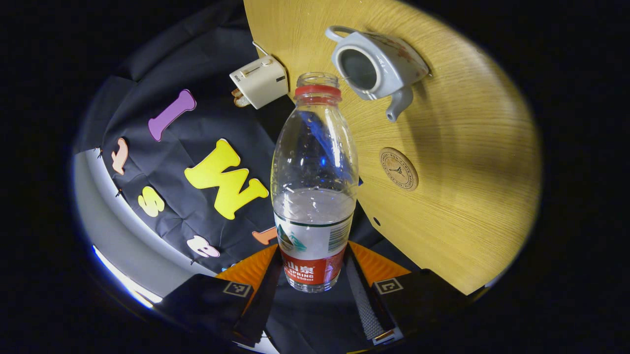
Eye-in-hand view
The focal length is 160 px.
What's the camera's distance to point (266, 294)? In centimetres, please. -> 6.7 cm.
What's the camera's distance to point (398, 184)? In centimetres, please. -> 34.6 cm.
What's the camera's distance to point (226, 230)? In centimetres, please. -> 70.2 cm.
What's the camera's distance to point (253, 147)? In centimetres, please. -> 59.0 cm.
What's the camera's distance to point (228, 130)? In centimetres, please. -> 54.7 cm.
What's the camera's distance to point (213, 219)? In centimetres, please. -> 67.2 cm.
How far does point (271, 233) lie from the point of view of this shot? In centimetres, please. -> 73.5 cm.
